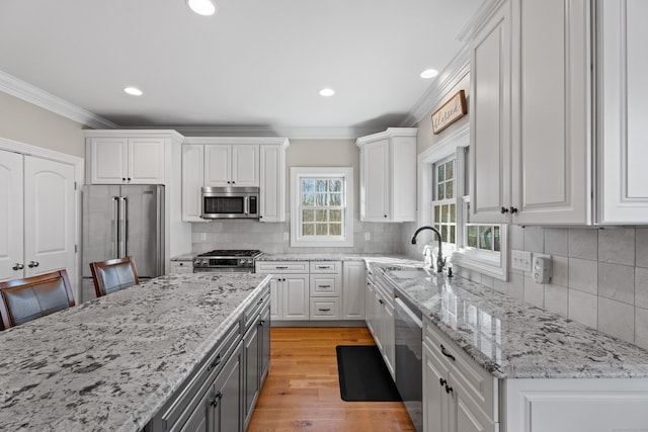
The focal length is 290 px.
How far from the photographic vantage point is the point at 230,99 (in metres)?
3.20

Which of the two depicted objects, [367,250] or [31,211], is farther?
[367,250]

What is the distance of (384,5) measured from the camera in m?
1.75

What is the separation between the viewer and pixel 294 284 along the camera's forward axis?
3.68m

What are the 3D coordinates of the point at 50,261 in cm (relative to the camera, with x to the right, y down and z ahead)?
(-293, 49, 314)

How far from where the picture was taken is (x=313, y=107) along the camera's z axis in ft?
11.2

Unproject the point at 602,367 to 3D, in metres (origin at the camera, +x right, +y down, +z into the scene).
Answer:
(0.91, 0.49, 0.95)

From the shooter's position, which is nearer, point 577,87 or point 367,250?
point 577,87

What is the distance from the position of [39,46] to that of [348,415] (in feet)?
11.7

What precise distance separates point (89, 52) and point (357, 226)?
3341mm

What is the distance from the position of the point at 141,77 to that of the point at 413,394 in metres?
3.38

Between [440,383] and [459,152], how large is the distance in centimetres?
192

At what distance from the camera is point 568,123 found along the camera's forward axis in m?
1.01

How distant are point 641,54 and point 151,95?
11.9 feet

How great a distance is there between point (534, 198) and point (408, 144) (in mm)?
2516

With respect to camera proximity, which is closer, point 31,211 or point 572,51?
point 572,51

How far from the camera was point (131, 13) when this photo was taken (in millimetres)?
1838

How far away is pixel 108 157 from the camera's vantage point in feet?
11.9

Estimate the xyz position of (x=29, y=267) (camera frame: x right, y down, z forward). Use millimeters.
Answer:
(-2958, 519, 2951)

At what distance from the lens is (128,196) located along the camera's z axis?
3484mm

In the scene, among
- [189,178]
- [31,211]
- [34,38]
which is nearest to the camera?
[34,38]

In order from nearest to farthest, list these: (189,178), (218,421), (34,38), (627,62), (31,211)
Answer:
(627,62), (218,421), (34,38), (31,211), (189,178)

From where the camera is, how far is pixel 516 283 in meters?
1.74
